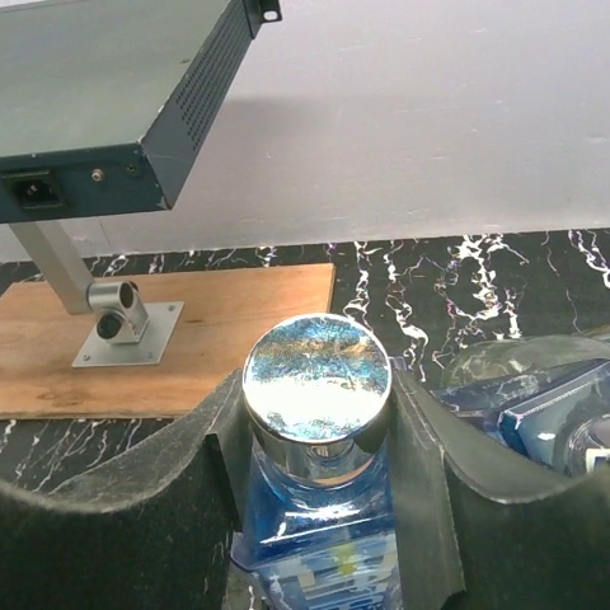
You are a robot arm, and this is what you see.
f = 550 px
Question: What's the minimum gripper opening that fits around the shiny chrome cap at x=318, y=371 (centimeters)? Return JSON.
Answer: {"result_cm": 3.1}

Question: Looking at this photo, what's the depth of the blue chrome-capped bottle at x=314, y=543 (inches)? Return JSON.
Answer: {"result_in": 5.6}

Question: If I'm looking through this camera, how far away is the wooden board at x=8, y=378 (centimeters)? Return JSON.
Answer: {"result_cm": 59.1}

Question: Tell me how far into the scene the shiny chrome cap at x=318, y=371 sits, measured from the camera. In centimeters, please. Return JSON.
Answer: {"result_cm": 12.3}

